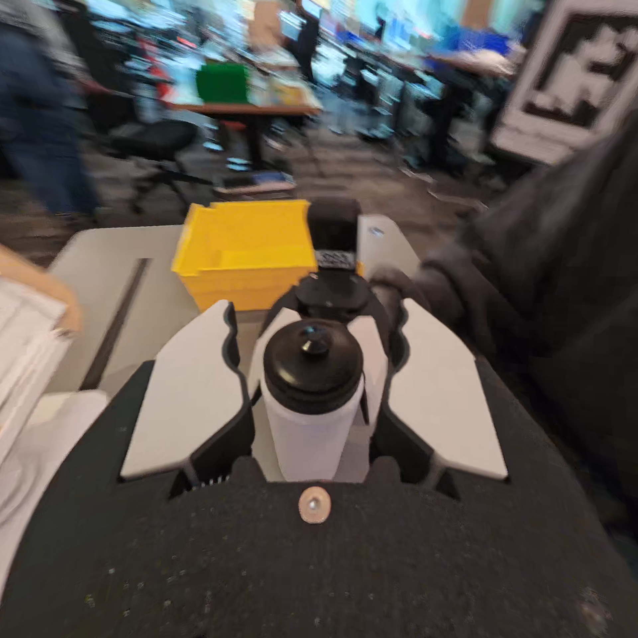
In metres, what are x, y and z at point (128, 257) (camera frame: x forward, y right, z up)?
(0.562, -0.401, 0.129)

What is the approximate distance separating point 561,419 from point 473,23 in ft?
8.898

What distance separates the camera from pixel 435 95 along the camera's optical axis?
2.711 m

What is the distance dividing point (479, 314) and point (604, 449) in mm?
209

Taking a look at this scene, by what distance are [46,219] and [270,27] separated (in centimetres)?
203.8

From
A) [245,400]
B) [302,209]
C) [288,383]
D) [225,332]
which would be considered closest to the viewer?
[245,400]

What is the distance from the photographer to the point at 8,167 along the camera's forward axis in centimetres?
217.0

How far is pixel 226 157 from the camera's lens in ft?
9.001

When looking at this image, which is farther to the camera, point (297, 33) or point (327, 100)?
point (327, 100)

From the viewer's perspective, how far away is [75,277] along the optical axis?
515mm

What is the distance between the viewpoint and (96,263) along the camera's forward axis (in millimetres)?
545

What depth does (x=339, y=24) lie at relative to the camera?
3814 millimetres

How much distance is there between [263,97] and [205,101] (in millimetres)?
312

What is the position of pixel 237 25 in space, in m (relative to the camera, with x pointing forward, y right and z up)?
(2.544, -0.775, 2.793)

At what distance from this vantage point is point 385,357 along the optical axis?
0.710 feet

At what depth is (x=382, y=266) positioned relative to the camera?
1.175ft

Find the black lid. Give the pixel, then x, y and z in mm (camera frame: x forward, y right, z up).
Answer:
[312,366], at (158, -4, -28)

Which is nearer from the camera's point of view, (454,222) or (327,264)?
(327,264)
